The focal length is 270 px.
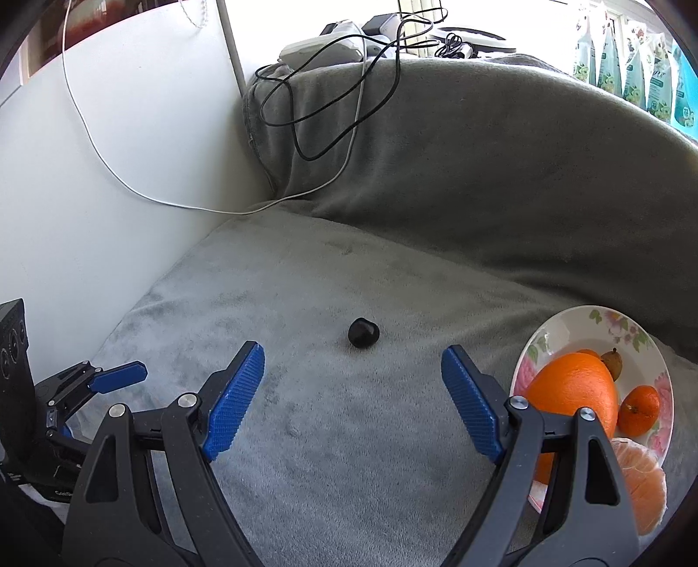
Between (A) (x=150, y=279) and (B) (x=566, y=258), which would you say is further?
(A) (x=150, y=279)

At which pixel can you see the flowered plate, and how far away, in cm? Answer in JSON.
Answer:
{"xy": [567, 320], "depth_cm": 16.0}

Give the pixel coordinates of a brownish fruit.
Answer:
[613, 362]

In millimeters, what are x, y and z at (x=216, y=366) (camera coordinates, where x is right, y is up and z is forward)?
(-127, -85, 221)

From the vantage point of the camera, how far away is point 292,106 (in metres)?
0.28

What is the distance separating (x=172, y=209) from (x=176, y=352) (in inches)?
8.35

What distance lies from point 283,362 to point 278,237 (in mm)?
180

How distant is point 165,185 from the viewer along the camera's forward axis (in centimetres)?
29.8

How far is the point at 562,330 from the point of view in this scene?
0.16 metres

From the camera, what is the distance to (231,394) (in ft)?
0.26

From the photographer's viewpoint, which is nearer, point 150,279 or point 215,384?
point 215,384

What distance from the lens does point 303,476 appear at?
5.78 inches

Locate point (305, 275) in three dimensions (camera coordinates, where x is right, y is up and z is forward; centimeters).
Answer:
(-4.8, 0.0, 28.2)

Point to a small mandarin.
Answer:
(639,410)

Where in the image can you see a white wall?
[109, 244]

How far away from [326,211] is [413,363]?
250 mm

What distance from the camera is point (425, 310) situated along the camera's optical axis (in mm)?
229

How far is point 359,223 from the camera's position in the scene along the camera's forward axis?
0.34 meters

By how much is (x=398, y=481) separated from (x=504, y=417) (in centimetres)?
11.9

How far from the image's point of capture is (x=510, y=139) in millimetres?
175

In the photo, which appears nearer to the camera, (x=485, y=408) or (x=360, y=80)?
(x=485, y=408)
